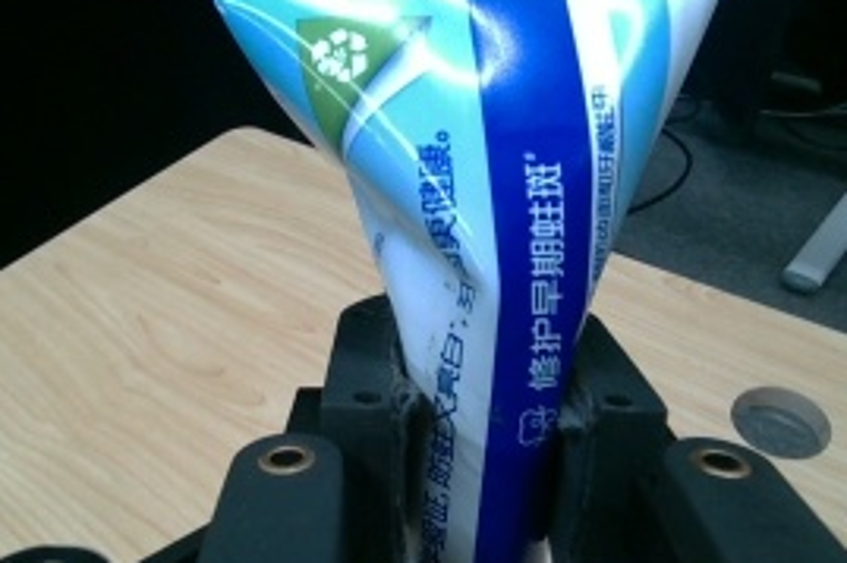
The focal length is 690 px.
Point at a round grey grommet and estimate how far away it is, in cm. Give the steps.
Location: (782, 419)
Endpoints: (735, 423), (829, 423)
Span in pixels = 829 - 735 = 94 px
Actual span: about 4.9 cm
Distance = focal length * actual span / span in pixels = 690 * 4.9 / 94 = 36.0 cm
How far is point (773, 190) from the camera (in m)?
1.504
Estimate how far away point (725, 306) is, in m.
0.436
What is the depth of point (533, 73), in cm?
6.8
